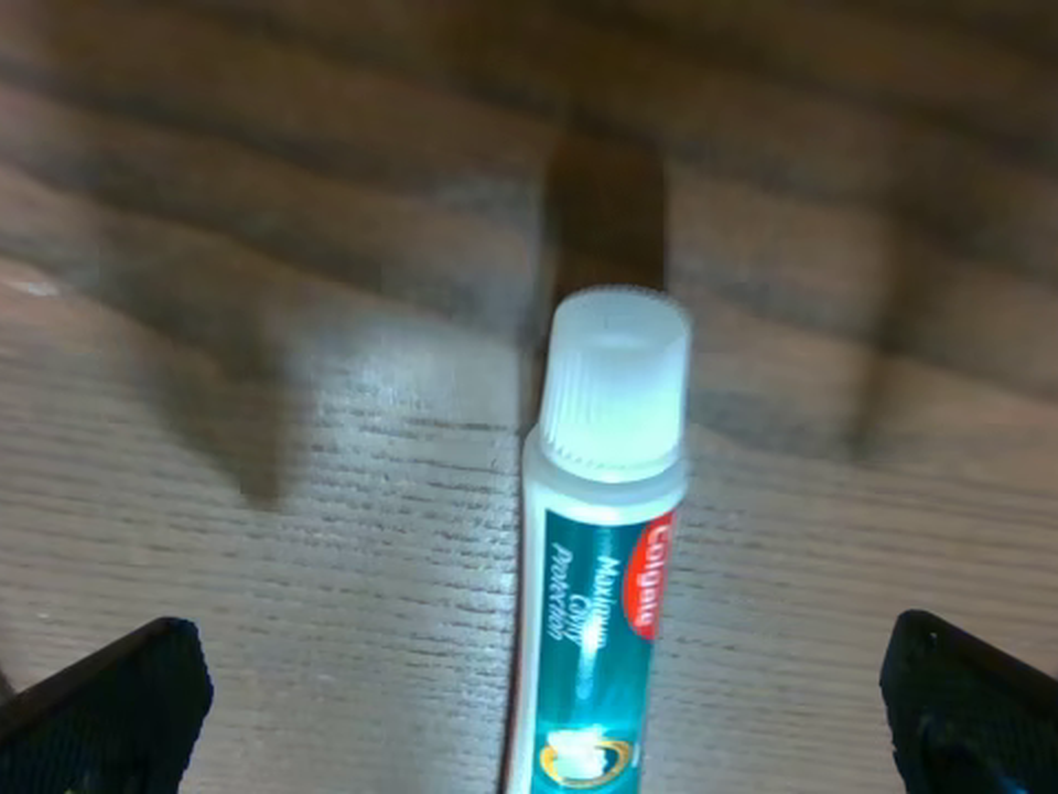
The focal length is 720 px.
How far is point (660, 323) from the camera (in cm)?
8.2
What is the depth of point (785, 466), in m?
0.111
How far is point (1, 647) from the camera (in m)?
0.129
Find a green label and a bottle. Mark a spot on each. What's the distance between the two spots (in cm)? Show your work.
Green label: pixel (602, 592), depth ≈ 9.3 cm
Bottle: pixel (602, 448), depth ≈ 8.4 cm
Difference in the image plane ≈ 1.9 cm
Depth difference = 9.3 − 8.4 = 0.9 cm
Distance = √(difference in the image plane² + depth difference²) = √(1.9² + 0.9²) = 2.1 cm
